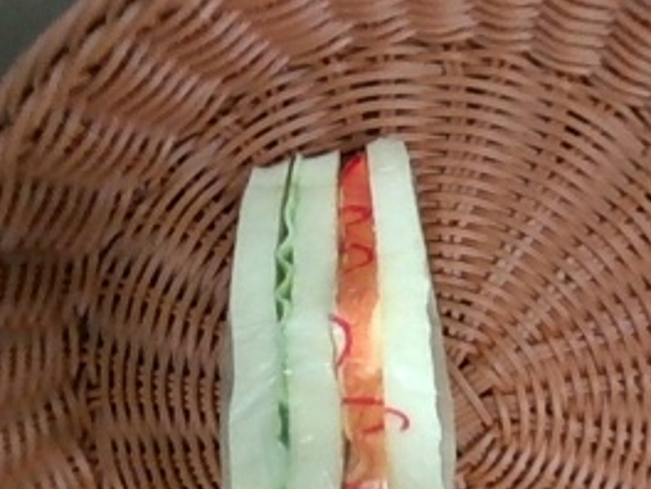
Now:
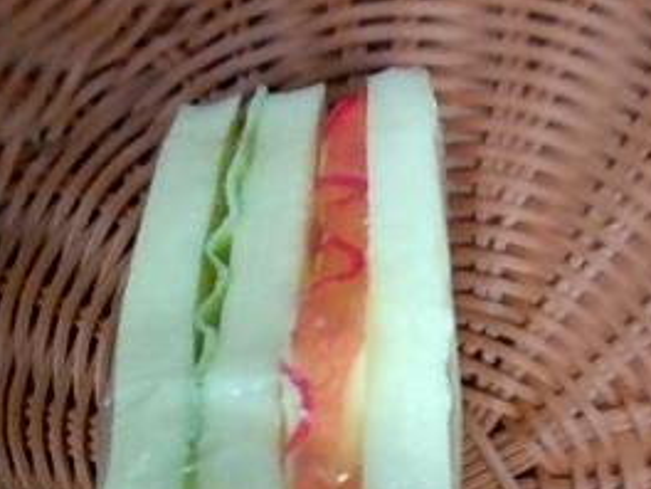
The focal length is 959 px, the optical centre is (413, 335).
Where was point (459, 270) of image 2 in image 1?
[433, 257]
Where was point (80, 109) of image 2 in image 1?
[171, 167]
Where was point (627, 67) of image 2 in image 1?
[533, 119]
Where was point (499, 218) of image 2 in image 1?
[456, 221]
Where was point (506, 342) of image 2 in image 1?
[466, 303]
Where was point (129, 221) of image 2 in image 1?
[209, 239]
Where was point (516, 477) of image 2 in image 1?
[479, 396]
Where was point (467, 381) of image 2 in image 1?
[442, 335]
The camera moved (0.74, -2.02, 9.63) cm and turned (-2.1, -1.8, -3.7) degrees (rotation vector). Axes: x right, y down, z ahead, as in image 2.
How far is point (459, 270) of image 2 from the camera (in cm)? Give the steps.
Match in image 1: (433, 257)
Lens distortion: small
Without the rotation = (433, 257) rotated by (2.1, 1.8, 3.7) degrees = (469, 224)
Disparity in y = 224 − 270 = -46 px
Pixels from centre = 224 − 335 = -111 px
Depth = (focal length × move down − pixels from centre × move ahead) / disparity = (959 × (-2.02) − (-111) × 9.63) / (-46) = (-1937.18 − (-1068.93)) / (-46) = -868.25 / (-46) = 18.9 cm
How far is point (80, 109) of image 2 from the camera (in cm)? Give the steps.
Match in image 1: (171, 167)
Lens distortion: small
Without the rotation = (171, 167) rotated by (2.1, 1.8, 3.7) degrees = (214, 118)
Disparity in x = 214 − 80 = 134 px
Pixels from centre = 214 − 413 = -199 px
Depth = (focal length × move right − pixels from centre × move ahead) / disparity = (959 × 0.74 − (-199) × 9.63) / 134 = (709.66 − (-1916.37)) / 134 = 2626.03 / 134 = 19.6 cm
